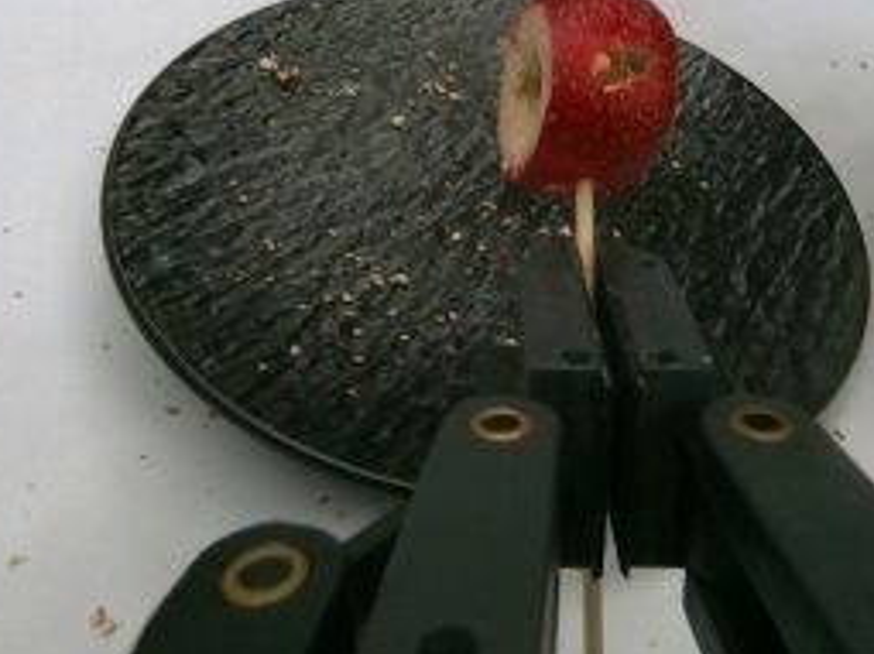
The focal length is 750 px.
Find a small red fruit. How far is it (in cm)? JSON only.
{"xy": [587, 70], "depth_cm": 8.4}
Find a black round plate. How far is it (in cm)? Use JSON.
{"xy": [320, 227], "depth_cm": 20.0}
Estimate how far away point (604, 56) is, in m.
0.08
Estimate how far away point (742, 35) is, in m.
0.34
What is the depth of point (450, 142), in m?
0.23
